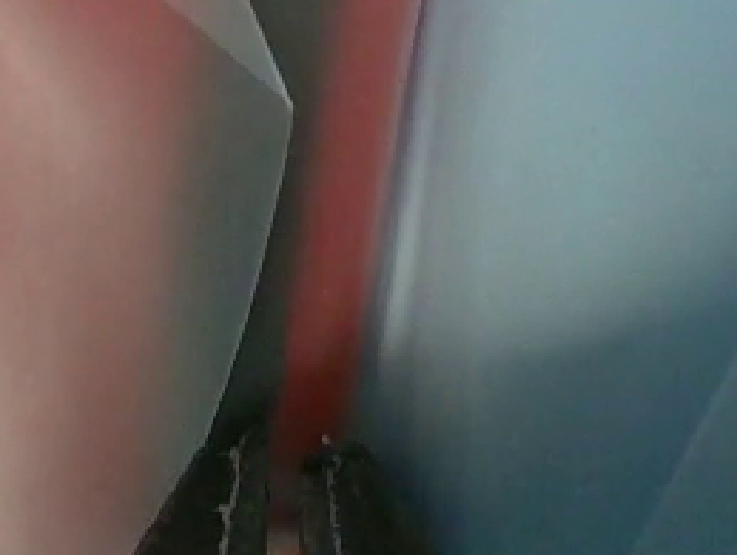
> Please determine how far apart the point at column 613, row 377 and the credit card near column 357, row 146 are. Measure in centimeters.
2.5 cm
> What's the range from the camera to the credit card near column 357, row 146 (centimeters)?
8.8 cm
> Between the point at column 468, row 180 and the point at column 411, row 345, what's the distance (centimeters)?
1.5 cm
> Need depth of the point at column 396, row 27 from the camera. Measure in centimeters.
8.3 cm
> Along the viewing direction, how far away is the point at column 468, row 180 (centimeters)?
8.4 cm
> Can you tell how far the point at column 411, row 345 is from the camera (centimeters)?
9.1 cm
